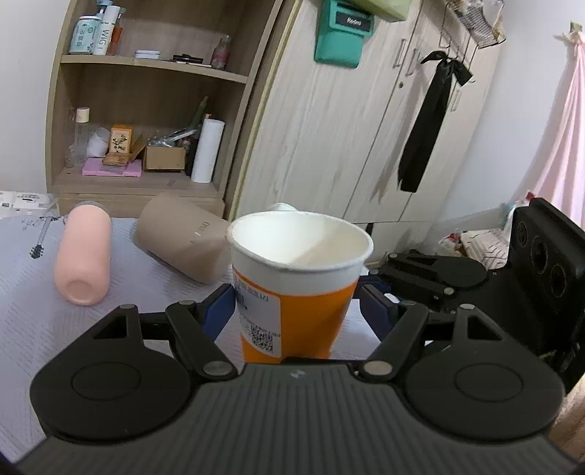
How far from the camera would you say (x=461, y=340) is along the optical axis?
2.52 inches

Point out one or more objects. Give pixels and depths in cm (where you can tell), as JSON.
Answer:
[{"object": "pink bottle", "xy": [84, 256], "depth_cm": 18.9}, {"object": "beige tumbler", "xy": [179, 238], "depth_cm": 26.4}, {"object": "grey-white cloth", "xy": [29, 311]}]

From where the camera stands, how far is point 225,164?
693mm

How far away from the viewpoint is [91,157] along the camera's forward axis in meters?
0.61

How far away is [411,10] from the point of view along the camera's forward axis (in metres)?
0.57

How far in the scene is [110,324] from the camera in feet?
0.24

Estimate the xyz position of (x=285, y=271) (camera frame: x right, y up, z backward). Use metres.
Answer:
(-0.005, -0.019, -0.115)

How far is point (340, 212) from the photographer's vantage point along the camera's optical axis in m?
0.90

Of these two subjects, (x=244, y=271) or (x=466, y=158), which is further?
(x=466, y=158)

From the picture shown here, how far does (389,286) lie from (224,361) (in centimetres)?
16.1

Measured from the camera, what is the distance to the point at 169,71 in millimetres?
685

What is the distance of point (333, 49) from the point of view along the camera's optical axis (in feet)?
1.77

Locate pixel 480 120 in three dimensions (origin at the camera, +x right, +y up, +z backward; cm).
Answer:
(96.5, 55.4, -110.2)

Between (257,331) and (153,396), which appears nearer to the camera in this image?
(153,396)

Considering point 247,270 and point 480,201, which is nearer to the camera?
point 247,270

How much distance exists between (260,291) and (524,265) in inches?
6.41

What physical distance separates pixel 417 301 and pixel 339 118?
0.62 metres

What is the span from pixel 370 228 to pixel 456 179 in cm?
64.8
